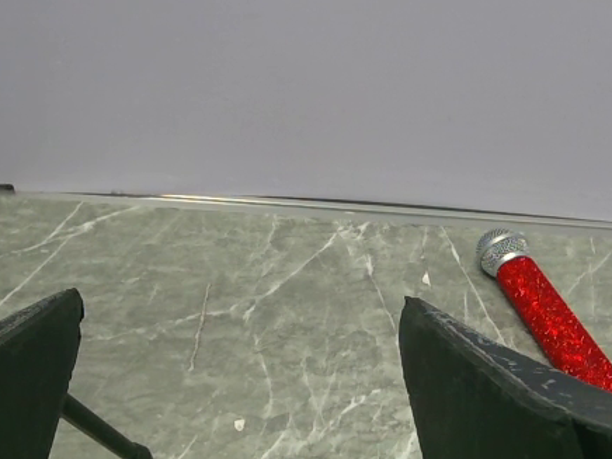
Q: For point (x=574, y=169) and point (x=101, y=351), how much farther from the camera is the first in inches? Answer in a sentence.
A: It's 7.3 inches farther away.
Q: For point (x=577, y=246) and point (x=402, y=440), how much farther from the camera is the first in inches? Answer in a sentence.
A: It's 8.3 inches farther away.
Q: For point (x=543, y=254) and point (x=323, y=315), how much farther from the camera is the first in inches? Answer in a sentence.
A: It's 4.0 inches farther away.
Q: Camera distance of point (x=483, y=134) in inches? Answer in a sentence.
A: The camera is 24.6 inches from point (x=483, y=134).
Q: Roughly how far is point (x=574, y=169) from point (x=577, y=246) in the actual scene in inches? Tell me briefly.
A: approx 3.5 inches
